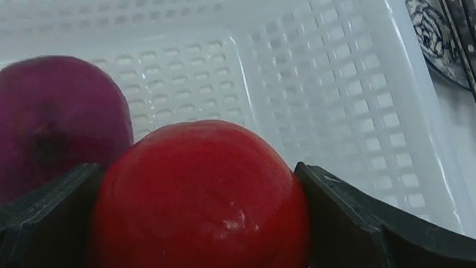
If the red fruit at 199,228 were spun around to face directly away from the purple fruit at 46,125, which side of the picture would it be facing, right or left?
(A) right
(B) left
(A)
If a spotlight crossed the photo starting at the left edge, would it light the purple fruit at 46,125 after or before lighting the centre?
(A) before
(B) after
(A)
